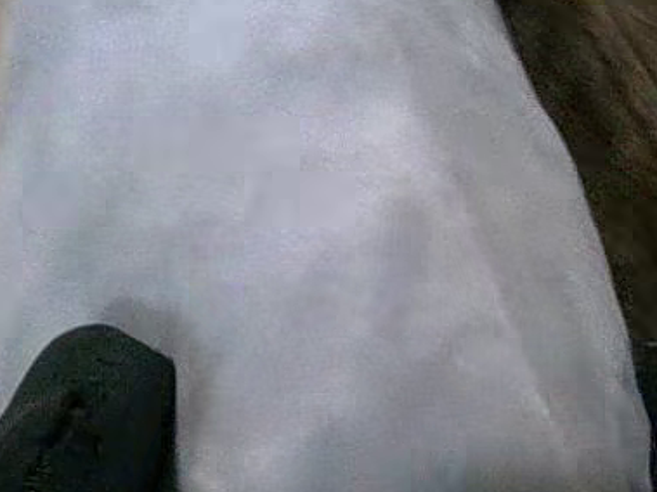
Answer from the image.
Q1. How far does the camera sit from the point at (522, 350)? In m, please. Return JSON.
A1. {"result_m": 0.074}

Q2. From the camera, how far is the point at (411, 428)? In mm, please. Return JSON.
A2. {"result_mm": 72}

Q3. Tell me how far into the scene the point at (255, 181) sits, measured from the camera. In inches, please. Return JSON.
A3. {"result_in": 3.8}

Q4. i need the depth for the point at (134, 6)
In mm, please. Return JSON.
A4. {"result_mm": 137}

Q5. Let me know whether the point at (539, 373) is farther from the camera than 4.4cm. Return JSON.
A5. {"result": true}

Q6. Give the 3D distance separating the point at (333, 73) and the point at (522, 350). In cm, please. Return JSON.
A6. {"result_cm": 5.0}

